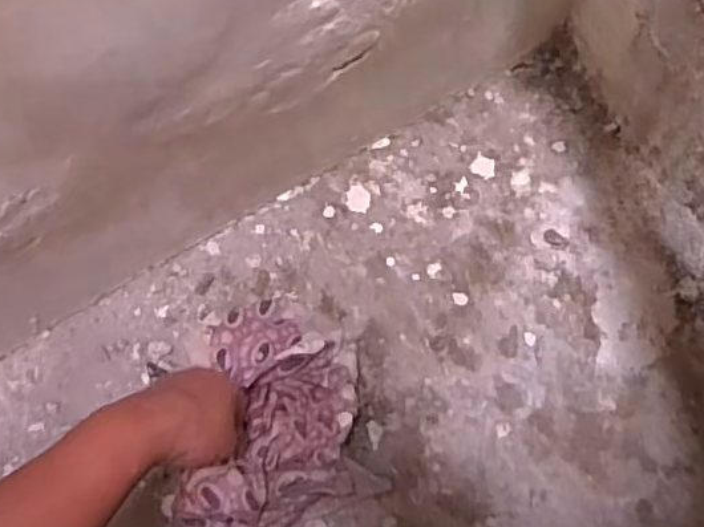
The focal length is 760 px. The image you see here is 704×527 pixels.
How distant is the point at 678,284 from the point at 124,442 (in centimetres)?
50.5

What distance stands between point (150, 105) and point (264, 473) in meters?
0.286

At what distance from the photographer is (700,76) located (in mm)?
581

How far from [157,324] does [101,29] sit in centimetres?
33.0

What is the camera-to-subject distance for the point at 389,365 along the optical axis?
2.224ft

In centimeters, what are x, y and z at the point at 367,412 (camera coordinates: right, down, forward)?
(1.4, 13.0, 66.7)

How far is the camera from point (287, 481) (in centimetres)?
59.2

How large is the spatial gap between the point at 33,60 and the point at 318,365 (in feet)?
1.091

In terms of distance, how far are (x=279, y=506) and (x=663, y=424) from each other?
33.7 cm

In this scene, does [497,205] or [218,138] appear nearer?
[218,138]

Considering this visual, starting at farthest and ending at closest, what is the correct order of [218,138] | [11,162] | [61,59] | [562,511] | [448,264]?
[448,264], [562,511], [218,138], [11,162], [61,59]

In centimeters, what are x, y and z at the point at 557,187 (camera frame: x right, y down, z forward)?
(19.8, -7.3, 72.5)

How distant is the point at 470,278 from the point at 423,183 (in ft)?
0.338

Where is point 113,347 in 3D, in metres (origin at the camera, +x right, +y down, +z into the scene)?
(-0.212, 0.074, 0.678)

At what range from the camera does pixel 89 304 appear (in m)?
0.680

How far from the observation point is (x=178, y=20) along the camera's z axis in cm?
43.4

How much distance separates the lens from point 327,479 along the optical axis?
60.4 cm

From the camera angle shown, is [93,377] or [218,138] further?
[93,377]

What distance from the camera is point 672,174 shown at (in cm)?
67.9

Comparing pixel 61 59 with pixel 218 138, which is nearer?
pixel 61 59

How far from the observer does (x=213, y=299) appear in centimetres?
69.6

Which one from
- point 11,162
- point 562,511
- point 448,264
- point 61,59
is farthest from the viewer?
point 448,264

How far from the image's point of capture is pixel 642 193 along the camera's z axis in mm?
714
